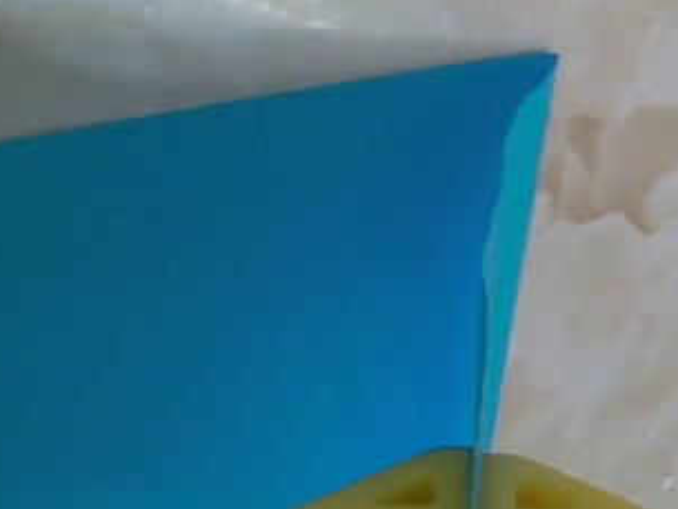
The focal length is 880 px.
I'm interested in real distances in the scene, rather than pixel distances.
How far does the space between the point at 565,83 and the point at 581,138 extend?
0.014 metres

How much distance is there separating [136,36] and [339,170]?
34 mm

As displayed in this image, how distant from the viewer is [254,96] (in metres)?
0.110

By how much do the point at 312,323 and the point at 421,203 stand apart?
2.4 centimetres

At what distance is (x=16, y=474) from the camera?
0.378ft

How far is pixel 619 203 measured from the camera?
0.168 m

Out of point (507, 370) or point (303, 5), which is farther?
point (507, 370)

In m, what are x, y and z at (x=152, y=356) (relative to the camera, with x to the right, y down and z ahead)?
(-0.023, 0.013, 0.118)

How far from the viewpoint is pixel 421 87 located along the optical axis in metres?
0.124

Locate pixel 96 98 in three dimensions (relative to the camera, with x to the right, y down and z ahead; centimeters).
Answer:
(-2.6, -1.7, 9.9)

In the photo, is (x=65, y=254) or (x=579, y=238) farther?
(x=579, y=238)

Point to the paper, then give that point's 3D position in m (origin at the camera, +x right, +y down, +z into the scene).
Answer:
(174, 325), at (-0.021, 0.009, 0.117)

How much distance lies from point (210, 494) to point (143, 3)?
2.91 inches

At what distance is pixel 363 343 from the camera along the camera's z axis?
0.140 meters

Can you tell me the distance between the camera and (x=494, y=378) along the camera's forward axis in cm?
17.1

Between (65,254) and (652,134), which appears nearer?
(65,254)

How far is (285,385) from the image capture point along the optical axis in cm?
13.4

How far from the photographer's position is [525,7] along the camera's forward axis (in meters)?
0.128
